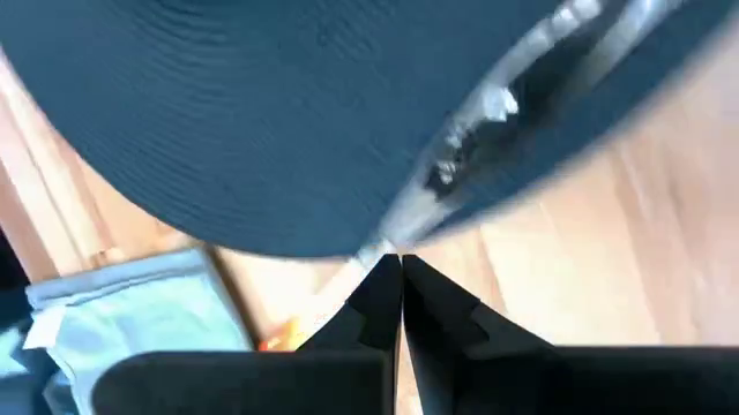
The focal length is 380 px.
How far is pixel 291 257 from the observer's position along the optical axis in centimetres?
17.9

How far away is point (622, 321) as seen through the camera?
0.127 meters

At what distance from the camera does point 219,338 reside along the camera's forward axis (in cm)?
22.3

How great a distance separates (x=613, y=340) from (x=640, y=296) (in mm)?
19

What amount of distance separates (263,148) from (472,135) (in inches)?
3.58

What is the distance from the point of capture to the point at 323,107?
0.490ft

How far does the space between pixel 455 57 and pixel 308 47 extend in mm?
58

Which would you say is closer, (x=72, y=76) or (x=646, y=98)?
(x=646, y=98)

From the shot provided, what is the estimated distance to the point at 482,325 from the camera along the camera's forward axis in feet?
0.213

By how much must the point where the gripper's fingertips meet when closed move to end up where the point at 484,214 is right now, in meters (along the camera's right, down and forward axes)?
(0.033, -0.016, 0.030)

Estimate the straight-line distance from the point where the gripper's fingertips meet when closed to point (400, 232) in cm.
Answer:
4.2

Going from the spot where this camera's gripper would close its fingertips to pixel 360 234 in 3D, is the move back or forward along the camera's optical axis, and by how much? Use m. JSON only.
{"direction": "forward", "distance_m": 0.049}

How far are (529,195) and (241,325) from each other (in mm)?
165

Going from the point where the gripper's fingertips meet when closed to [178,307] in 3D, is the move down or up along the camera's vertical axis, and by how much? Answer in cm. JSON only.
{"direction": "down", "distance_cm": 4.2}

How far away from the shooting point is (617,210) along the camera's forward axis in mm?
119

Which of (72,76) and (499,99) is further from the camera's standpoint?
(72,76)

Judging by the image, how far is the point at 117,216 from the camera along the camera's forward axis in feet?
0.754

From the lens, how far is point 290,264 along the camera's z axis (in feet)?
0.599

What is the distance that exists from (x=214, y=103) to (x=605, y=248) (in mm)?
169

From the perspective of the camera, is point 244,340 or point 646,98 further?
point 244,340

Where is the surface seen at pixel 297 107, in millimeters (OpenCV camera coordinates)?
(-29, -42, 155)

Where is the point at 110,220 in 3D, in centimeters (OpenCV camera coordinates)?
(-16.2, 0.7, 23.4)

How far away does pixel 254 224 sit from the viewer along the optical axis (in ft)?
0.598

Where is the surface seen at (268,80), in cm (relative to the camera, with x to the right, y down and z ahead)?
(-4.2, -5.4, 15.7)

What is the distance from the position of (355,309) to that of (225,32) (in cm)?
14.3
